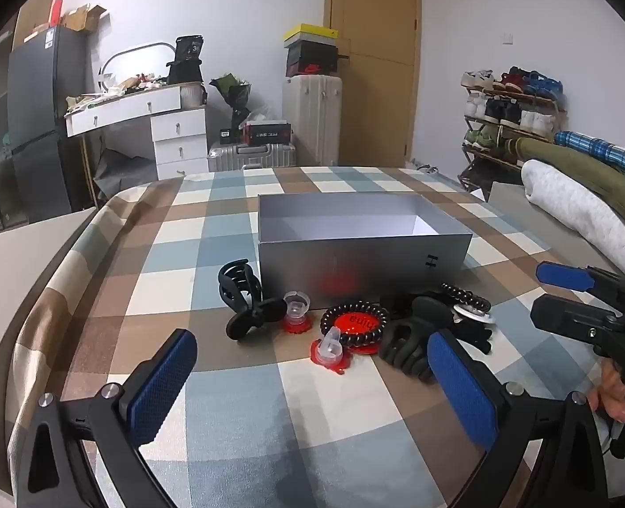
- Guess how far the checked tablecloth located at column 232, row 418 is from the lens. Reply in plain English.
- About 133 mm from the camera.
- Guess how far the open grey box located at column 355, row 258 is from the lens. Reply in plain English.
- About 197 mm from the camera.
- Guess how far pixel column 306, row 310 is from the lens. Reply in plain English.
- About 196 mm from the camera.
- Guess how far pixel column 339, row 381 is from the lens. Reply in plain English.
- About 161 mm from the camera.
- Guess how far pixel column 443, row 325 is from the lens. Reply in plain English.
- About 161 mm from the camera.
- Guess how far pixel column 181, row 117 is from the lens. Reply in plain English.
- About 1293 mm from the camera.
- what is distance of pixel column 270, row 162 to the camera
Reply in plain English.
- The depth is 1367 mm.
